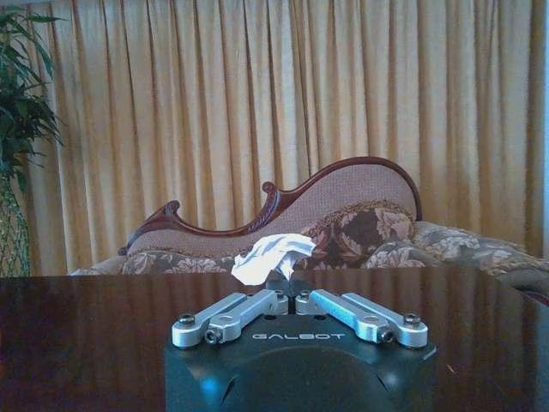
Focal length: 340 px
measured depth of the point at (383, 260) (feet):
4
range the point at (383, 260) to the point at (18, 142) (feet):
7
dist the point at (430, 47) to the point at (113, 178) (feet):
8
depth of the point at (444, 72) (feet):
7
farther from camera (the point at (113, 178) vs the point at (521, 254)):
point at (113, 178)
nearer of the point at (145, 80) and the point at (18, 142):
point at (18, 142)
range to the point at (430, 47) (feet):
7
